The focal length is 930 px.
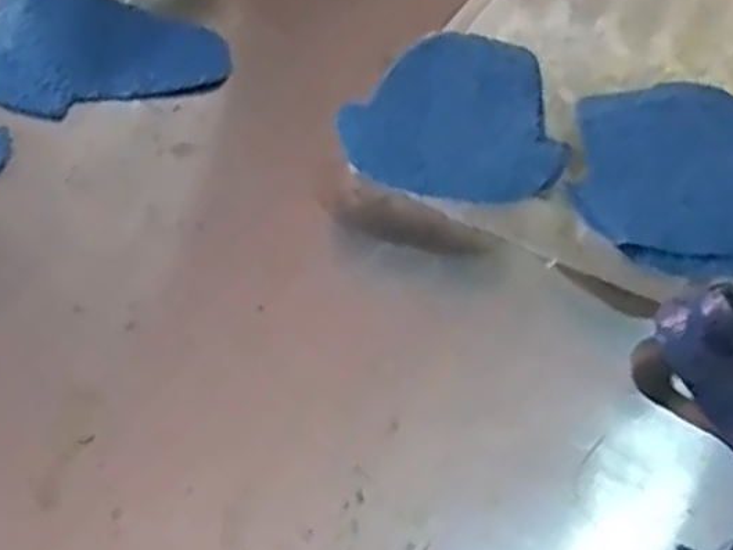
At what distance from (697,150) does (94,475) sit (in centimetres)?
38.2

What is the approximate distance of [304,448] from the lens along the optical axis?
0.437 m

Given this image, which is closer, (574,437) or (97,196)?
(574,437)

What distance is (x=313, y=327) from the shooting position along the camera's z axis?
19.52 inches

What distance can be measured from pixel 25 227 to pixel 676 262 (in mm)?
358

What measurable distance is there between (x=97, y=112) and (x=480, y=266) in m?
0.264

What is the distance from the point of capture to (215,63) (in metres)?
0.636

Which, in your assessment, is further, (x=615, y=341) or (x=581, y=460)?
(x=615, y=341)

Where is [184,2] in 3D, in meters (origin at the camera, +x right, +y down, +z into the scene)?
(-0.142, -0.214, 0.736)

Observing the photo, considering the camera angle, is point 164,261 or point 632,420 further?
point 164,261

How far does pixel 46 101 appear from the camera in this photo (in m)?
0.602

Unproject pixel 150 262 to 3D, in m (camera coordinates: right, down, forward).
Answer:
(-0.118, -0.007, 0.515)

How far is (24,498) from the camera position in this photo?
41.2 centimetres

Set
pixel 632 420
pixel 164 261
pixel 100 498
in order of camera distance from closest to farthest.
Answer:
pixel 100 498 < pixel 632 420 < pixel 164 261

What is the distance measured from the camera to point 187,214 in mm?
549

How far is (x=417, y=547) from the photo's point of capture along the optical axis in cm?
40.8

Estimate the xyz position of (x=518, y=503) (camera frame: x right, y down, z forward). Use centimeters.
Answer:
(7.0, 10.6, 42.7)

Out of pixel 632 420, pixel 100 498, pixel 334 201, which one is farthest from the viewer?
pixel 334 201

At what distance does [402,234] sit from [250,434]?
166mm

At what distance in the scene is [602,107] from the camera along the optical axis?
0.585m

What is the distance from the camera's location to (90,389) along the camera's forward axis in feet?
1.501

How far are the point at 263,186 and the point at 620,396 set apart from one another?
0.811ft

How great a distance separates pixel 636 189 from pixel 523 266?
79mm
